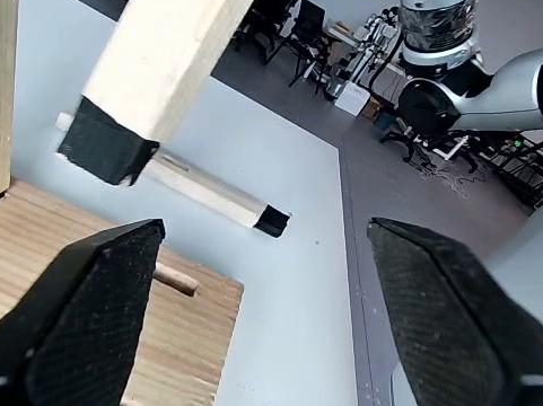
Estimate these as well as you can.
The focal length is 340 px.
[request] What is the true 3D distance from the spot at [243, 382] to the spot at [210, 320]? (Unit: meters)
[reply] 0.049 m
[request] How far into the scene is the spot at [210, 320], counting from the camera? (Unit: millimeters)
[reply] 225 mm
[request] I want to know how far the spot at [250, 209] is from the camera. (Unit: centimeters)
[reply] 34.6 cm
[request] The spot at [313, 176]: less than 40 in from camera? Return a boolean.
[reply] true
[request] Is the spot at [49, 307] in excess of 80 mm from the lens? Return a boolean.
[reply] false
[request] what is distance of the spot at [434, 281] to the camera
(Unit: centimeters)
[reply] 6.7 cm
